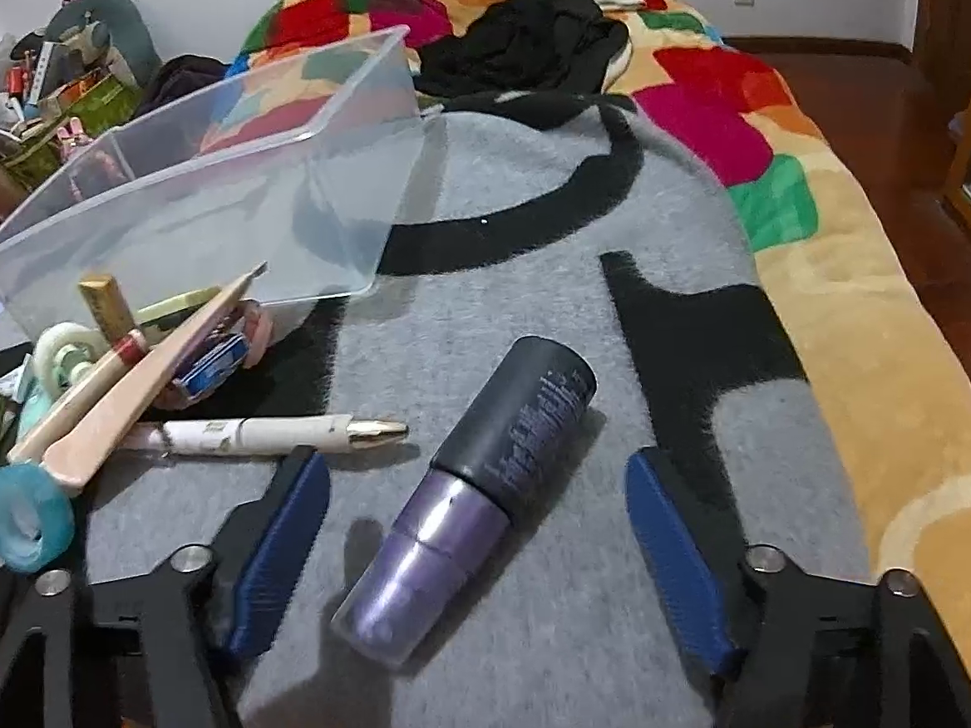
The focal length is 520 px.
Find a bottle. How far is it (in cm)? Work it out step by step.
Position in the image: (518, 426)
Endpoints: (427, 473), (507, 530)
Span in the image = sqrt((507 - 427)^2 + (530 - 473)^2) = 98 px
Physical span: about 2.1 cm
Depth = focal length * physical span / span in the image = 520 * 2.1 / 98 = 11.1 cm
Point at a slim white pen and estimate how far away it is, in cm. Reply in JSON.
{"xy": [338, 434], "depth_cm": 13.0}
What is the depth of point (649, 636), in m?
0.090
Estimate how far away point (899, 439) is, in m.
0.218
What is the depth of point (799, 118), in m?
0.409
